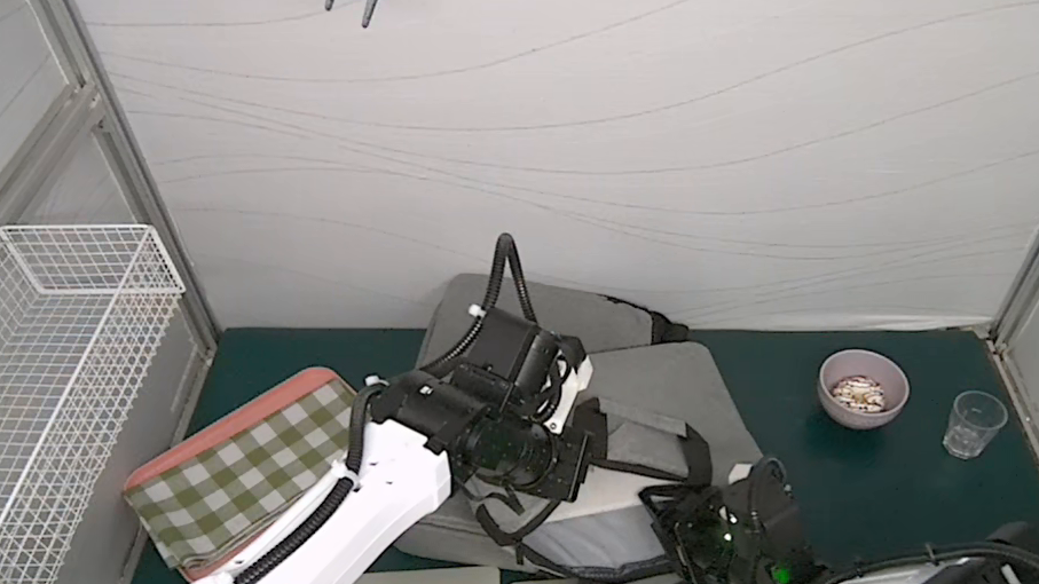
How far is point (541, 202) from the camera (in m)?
1.096
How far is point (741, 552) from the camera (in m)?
0.782
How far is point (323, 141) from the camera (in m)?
1.020
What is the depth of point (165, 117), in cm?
99.9
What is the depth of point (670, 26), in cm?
90.7
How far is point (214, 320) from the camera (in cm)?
124.2
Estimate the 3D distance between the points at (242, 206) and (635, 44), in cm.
54.7
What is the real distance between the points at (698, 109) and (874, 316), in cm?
45.4
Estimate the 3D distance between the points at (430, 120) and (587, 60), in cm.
20.3
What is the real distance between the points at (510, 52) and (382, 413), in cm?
53.9
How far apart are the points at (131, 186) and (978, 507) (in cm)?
114.5
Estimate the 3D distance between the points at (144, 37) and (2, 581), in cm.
64.2
